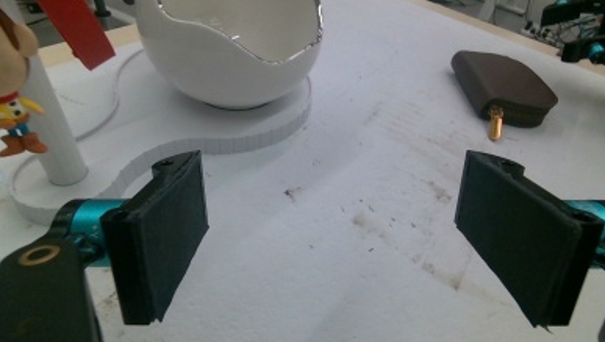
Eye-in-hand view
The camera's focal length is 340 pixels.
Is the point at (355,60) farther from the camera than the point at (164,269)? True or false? true
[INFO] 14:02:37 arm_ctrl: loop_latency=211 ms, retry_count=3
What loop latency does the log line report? 211 ms
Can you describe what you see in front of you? Between two black gripper pads is a scuffed white tabletop, with a white jagged-rimmed bowl on a white base, part of a small toy figure on the left and a dark zipped case on the right.
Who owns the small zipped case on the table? I can't tell from the photo.
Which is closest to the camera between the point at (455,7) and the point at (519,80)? the point at (519,80)
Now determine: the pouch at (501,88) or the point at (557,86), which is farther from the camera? the point at (557,86)
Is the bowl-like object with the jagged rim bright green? No, it's white.
